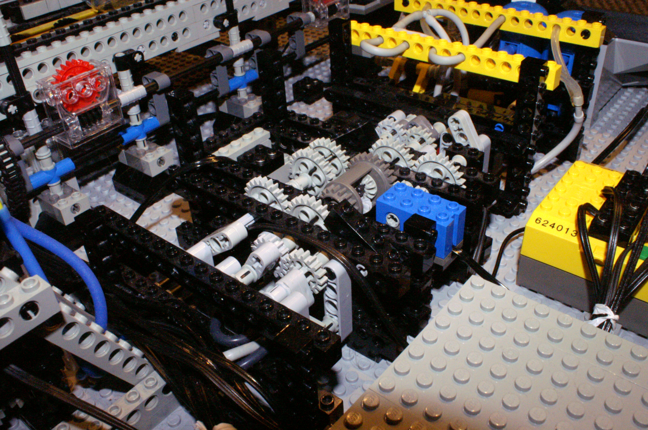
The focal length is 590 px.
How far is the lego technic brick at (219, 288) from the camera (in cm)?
21.6
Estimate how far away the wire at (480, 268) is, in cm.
23.0
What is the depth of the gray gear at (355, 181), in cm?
25.5
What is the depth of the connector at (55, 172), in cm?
29.0
